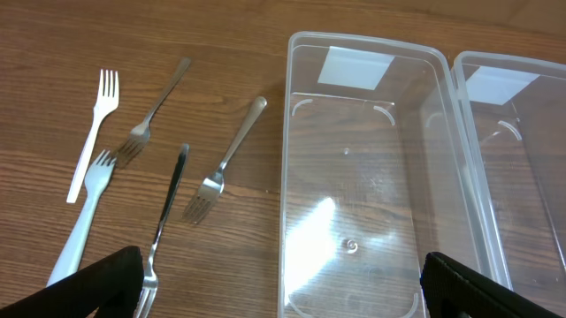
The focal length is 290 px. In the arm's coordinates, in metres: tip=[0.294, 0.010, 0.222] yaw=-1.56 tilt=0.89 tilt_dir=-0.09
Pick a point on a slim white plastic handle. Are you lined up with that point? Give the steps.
Slim white plastic handle: at (97, 119)
Spot straight below the gripper: (255, 280)
Offset right in the image ≈ -0.204 m
Offset up in the image ≈ 0.181 m
Image right, in the arm's axes = (cos(yaw), sin(yaw)) = (cos(-1.56), sin(-1.56)) = (0.011, -1.000)
Image up, in the arm's axes = (-sin(yaw), cos(yaw)) = (1.000, 0.011)
Move = offset right · image right + offset up · image up = -0.204 · (0.011, -1.000) + 0.181 · (1.000, 0.011) = (0.179, 0.206) m
New position = tip + move = (0.294, 0.010) + (0.179, 0.206) = (0.473, 0.216) m
Length of the move = √(0.179² + 0.206²) = 0.273 m
Lined up (within 0.02 m)? 0.273 ≥ 0.02, so no
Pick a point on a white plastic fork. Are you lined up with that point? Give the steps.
White plastic fork: at (109, 85)
Spot straight below the gripper: (255, 280)
Offset right in the image ≈ -0.203 m
Offset up in the image ≈ 0.235 m
Image right, in the arm's axes = (cos(yaw), sin(yaw)) = (cos(-1.56), sin(-1.56)) = (0.011, -1.000)
Image up, in the arm's axes = (-sin(yaw), cos(yaw)) = (1.000, 0.011)
Move = offset right · image right + offset up · image up = -0.203 · (0.011, -1.000) + 0.235 · (1.000, 0.011) = (0.233, 0.206) m
New position = tip + move = (0.294, 0.010) + (0.233, 0.206) = (0.527, 0.216) m
Length of the move = √(0.233² + 0.206²) = 0.311 m
Lined up (within 0.02 m)? 0.311 ≥ 0.02, so no
